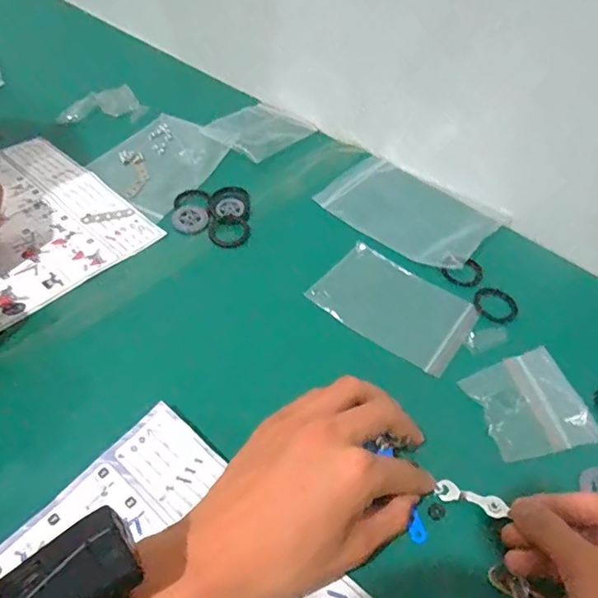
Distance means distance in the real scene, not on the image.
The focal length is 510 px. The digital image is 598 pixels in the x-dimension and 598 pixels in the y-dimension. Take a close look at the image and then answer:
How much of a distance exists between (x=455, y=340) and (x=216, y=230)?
0.240m

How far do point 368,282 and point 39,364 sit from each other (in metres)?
0.276

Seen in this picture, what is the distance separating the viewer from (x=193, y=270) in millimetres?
457

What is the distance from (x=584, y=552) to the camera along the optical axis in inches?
10.44

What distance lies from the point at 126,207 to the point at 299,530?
36.3 centimetres

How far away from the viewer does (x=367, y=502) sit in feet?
0.887

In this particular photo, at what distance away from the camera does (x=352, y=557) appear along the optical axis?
27.6 cm

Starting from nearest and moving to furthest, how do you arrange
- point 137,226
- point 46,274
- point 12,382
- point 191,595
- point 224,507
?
point 191,595, point 224,507, point 12,382, point 46,274, point 137,226

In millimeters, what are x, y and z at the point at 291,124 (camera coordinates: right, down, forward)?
(-9, -205, 600)

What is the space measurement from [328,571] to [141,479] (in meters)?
0.130

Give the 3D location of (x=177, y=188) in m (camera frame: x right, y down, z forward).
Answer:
(-0.127, -0.116, 0.533)

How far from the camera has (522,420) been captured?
356mm

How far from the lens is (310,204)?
1.698 feet

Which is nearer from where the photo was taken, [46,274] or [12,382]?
[12,382]

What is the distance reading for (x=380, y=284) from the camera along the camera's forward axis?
45.2cm

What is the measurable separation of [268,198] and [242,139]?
0.094 m

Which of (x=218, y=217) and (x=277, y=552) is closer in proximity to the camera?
(x=277, y=552)

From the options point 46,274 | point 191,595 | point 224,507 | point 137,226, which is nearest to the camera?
point 191,595

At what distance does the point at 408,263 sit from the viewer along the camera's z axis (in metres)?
0.473

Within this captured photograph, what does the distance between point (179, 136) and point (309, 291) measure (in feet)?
0.924

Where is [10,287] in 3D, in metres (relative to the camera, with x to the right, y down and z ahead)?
(-0.241, -0.009, 0.427)

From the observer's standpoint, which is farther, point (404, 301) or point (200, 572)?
point (404, 301)

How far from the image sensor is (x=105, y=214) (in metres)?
0.497
